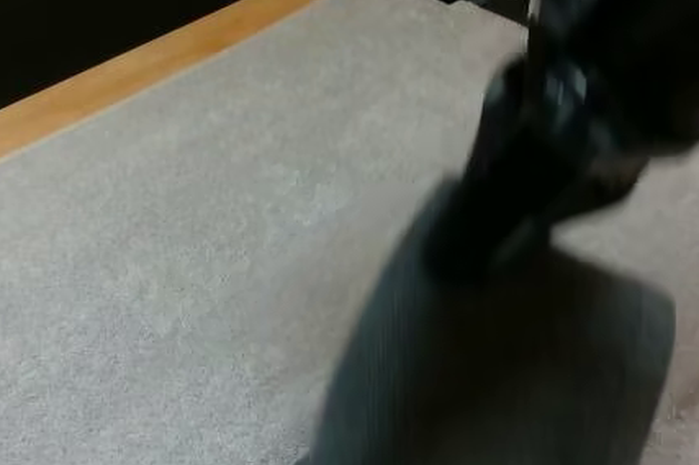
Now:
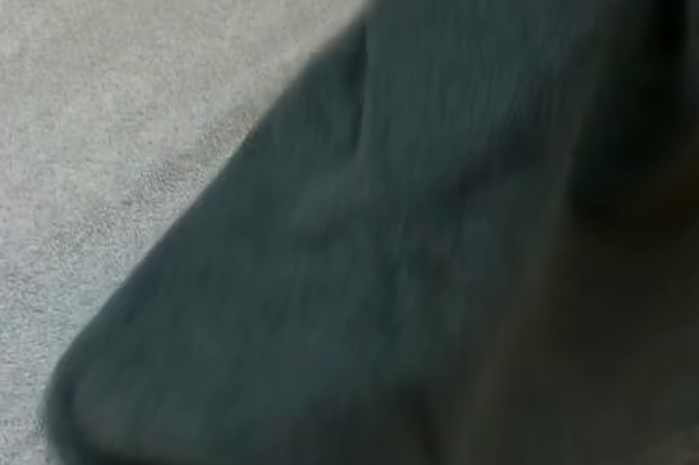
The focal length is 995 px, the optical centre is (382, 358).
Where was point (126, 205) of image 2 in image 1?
[264, 462]
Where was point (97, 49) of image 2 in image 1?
[237, 324]
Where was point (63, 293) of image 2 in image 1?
out of view
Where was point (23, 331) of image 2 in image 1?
out of view
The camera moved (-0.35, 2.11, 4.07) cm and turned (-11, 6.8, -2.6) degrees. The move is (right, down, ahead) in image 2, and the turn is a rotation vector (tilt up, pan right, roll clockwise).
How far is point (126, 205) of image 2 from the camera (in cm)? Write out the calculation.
Same point in image 1: (264, 462)
Lens distortion: small
With the camera's turn undone = (264, 462) rotated by (11, -6.8, 2.6) degrees = (141, 262)
Shift in y = 262 - 205 = 57 px
Pixels from centre = 262 - 358 = -96 px
Depth = (focal length * move down - pixels from centre * move ahead) / shift = (995 * 2.11 - (-96) * 4.07) / 57 = (2099.45 - (-390.72)) / 57 = 2490.17 / 57 = 43.7 cm
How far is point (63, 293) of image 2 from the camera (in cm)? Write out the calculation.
Same point in image 1: out of view, so can't triangulate
Estimated depth ≈ 41.3 cm
